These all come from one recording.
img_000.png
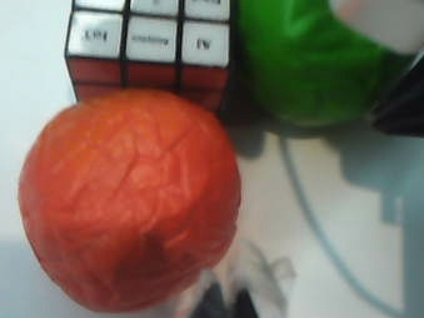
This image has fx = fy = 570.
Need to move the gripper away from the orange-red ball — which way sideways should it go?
right

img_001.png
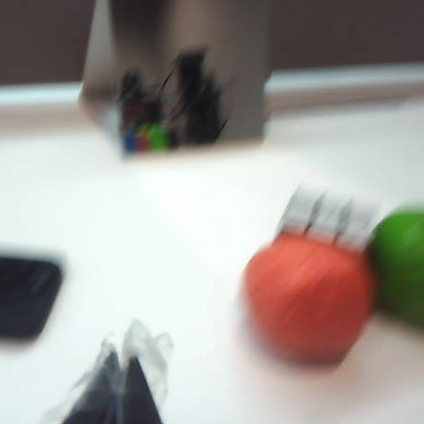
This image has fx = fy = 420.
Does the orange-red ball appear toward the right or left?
right

